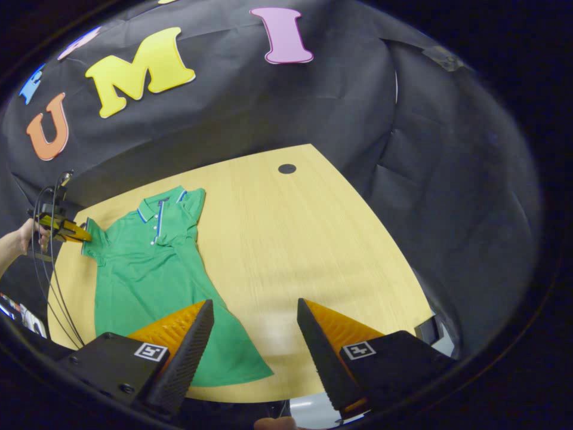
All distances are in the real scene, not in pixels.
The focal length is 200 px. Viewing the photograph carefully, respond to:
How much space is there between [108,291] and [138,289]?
104 mm

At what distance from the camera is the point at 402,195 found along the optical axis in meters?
0.752

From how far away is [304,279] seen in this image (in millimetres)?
316

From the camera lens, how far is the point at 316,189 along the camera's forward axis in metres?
0.493

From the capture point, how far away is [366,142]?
2.242ft

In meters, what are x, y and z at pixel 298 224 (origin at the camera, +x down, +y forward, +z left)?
(0.024, 0.410, -0.025)

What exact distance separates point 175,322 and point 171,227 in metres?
0.380

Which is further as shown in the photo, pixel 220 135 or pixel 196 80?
pixel 220 135

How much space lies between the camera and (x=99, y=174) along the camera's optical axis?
1.490ft

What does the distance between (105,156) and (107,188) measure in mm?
179

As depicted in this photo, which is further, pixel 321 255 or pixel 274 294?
pixel 321 255

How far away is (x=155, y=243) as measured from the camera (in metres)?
0.376

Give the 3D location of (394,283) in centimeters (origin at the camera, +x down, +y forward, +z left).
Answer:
(13.6, 28.9, -20.3)

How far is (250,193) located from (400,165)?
25.44 inches

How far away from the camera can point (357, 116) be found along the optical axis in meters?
0.597

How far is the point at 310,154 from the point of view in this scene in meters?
0.636

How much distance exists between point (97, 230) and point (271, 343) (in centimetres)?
62.0

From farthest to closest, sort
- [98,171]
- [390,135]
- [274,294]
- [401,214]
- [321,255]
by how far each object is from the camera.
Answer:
[401,214], [390,135], [98,171], [321,255], [274,294]

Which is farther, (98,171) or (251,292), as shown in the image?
(98,171)

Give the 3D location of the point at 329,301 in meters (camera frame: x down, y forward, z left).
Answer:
(0.158, 0.283, -0.077)

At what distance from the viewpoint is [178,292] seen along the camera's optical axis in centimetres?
28.8

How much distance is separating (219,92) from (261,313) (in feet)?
2.080

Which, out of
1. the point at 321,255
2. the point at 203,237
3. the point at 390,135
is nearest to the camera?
the point at 321,255
